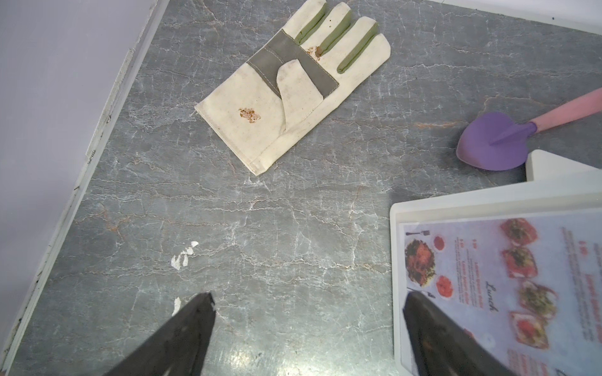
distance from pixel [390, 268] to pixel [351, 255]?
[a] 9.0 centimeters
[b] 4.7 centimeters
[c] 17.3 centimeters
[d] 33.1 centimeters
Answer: b
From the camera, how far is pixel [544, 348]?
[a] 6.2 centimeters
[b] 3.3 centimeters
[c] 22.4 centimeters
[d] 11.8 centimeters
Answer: d
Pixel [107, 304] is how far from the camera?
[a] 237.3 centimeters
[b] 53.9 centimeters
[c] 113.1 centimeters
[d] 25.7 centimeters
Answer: d
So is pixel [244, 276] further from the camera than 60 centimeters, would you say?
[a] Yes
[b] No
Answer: b
